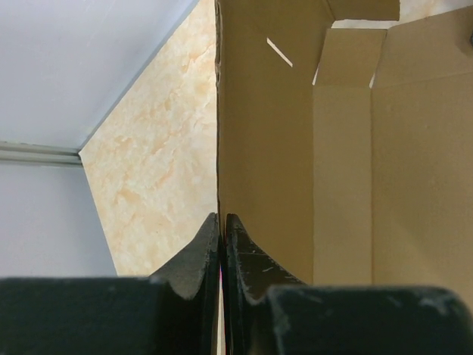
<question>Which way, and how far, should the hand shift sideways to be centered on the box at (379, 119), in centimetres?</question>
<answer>Roughly 15.4 centimetres right for the box at (379, 119).</answer>
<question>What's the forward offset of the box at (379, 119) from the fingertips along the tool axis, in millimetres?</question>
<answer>Around 171 millimetres forward.</answer>
